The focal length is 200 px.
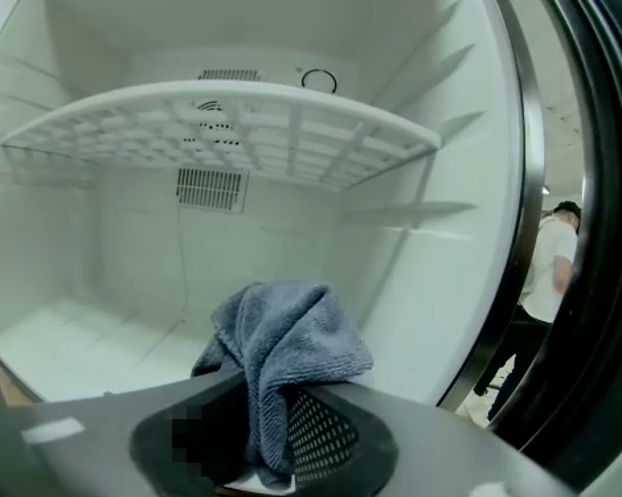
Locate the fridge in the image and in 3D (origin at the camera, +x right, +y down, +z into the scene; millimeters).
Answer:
(94, 257), at (-326, 3, 198)

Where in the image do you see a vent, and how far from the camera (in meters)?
(211, 187), 0.238 meters

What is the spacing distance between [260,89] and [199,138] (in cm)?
8.7

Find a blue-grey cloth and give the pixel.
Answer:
(286, 335)

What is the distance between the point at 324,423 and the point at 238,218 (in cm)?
23.7

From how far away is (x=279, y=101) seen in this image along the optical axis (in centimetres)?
8.1

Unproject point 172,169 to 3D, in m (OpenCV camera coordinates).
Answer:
(-0.183, -0.114, 0.226)

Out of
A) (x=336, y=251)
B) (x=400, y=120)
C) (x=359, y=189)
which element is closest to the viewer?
(x=400, y=120)

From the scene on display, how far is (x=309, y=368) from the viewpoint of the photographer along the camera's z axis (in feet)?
0.270

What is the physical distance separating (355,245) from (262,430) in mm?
153

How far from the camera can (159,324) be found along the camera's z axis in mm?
193

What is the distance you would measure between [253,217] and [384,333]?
0.672 ft

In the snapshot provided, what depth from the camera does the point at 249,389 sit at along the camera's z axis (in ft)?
0.272

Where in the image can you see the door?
(602, 202)

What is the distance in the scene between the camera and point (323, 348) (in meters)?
0.088

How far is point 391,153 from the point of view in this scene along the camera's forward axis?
0.384 ft

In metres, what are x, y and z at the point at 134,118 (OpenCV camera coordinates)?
(-0.112, -0.093, 0.091)

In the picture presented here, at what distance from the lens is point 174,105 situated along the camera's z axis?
3.37 inches

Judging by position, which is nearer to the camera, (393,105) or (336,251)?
(393,105)

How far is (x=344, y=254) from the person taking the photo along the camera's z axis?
0.650 feet

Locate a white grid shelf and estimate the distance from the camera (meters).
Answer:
(226,128), 0.120 meters

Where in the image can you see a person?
(545,275)

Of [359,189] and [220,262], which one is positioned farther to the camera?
[220,262]
